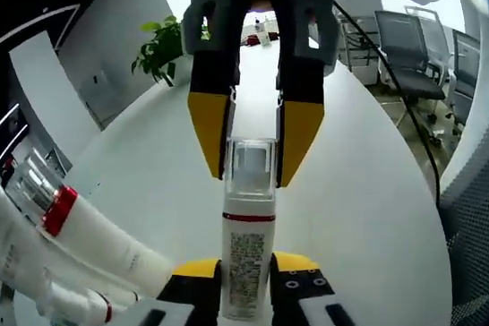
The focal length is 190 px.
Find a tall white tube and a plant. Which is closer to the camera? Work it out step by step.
Tall white tube: pixel (249, 214), depth ≈ 9.1 cm
Plant: pixel (163, 48), depth ≈ 61.4 cm
Compare the depths: 9.1 < 61.4
Closer to the camera: tall white tube
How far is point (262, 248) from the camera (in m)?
0.09
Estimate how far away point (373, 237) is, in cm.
12.0
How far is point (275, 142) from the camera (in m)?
0.09
